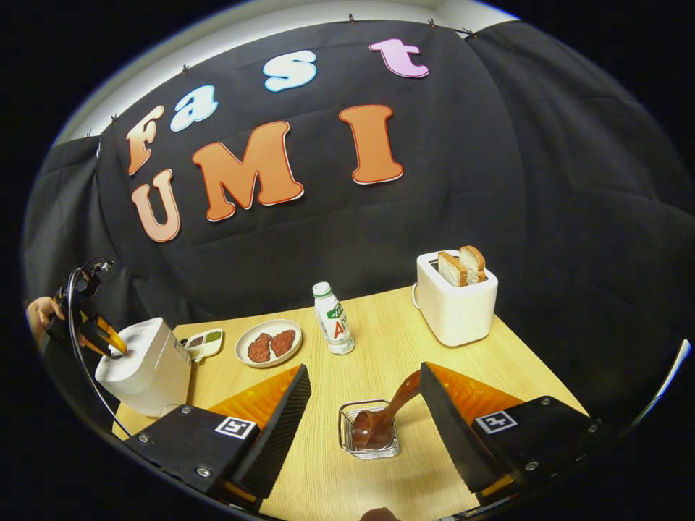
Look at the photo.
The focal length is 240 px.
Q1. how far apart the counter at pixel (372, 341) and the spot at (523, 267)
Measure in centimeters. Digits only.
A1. 68.1

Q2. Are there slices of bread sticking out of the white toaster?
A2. Yes, slices of bread are sticking out of the toaster.

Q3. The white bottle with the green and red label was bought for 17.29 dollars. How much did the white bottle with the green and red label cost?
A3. The white bottle cost 17.29 dollars.

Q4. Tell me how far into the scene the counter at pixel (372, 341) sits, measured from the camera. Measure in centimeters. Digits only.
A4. 53.2

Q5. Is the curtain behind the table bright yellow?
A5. No, the curtain behind the table is black.

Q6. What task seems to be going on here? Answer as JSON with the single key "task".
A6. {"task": "using a gripper to handle a brown item at a small wire basket on the table"}

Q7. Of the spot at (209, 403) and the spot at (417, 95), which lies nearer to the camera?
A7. spot at (209, 403)

